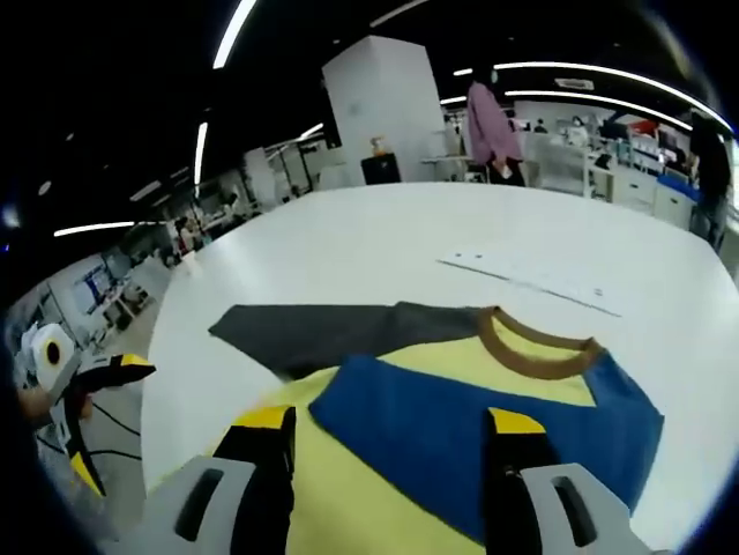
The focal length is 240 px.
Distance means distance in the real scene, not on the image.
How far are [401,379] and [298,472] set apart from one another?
12.5 centimetres

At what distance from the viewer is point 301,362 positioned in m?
0.268

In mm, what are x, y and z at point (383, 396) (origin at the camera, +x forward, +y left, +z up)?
(203, -1, -86)

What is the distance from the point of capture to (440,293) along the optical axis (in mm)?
321

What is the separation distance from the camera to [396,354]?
0.245 meters

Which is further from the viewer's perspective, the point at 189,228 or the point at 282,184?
the point at 282,184

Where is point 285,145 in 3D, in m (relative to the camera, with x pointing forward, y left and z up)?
(4.301, 2.126, 3.342)

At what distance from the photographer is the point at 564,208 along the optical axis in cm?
49.0

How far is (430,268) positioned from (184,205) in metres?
5.661

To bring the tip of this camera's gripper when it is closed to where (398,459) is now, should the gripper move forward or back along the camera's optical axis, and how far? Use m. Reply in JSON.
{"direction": "forward", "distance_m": 0.025}

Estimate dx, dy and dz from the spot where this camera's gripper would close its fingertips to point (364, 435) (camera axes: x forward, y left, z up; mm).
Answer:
(47, 26, -55)

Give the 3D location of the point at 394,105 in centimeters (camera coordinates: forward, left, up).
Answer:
(214.9, -12.8, 217.3)

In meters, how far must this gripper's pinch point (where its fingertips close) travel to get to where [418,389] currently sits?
0.081

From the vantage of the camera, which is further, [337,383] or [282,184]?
[282,184]

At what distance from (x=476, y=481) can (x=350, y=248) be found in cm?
48.3

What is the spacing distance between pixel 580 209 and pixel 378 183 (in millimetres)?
2345

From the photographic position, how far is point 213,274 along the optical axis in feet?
2.225

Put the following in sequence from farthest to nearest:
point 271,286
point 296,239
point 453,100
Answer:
1. point 453,100
2. point 296,239
3. point 271,286

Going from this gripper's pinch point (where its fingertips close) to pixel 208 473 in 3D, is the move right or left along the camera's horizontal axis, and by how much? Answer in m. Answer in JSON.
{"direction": "left", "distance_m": 0.066}

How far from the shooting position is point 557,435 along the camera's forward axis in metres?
0.129

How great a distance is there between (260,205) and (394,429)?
5690mm

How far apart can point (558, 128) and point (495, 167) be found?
5.121m

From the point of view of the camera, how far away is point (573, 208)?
1.585 feet

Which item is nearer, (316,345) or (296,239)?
(316,345)

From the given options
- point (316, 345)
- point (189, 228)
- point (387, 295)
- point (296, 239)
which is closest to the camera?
point (316, 345)

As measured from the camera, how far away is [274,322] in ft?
1.162

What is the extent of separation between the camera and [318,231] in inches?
27.74
